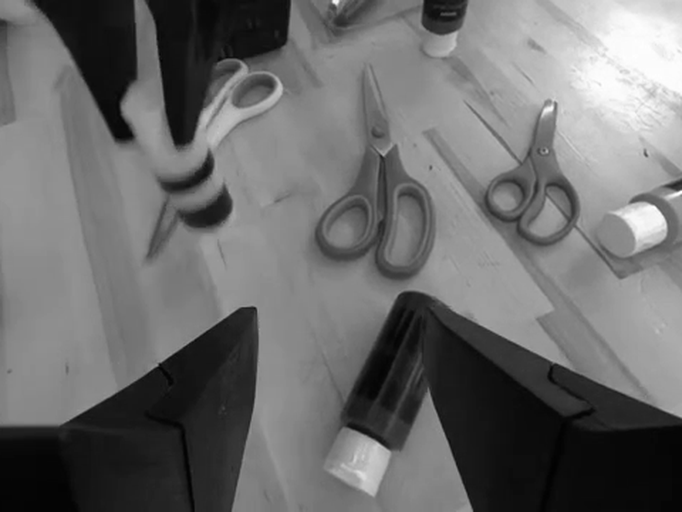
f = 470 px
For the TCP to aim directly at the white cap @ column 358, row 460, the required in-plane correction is 13 millimetres to the right and 104 millimetres down.
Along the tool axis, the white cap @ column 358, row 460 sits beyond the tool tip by 66 millimetres.
